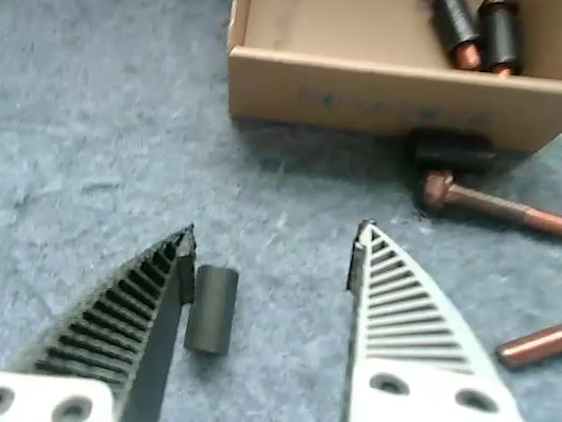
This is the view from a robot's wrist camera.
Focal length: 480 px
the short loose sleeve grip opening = 1.7 cm
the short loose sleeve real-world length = 3.3 cm
